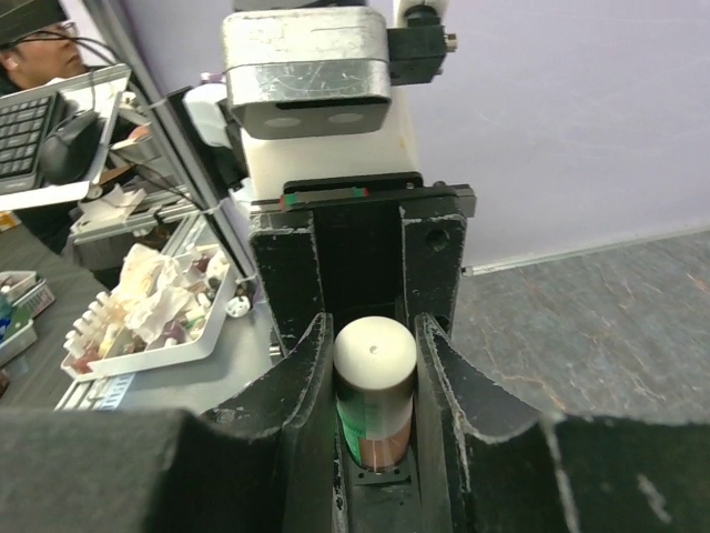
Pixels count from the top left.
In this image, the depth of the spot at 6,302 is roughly 259.7 cm.
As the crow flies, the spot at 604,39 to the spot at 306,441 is 69.0 cm.
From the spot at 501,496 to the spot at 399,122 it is 13.1 cm.
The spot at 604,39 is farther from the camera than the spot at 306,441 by 51.8 cm.
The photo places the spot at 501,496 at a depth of 5.2 cm.
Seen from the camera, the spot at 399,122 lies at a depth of 16.0 cm.
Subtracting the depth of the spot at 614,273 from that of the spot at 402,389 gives -51.8 cm.
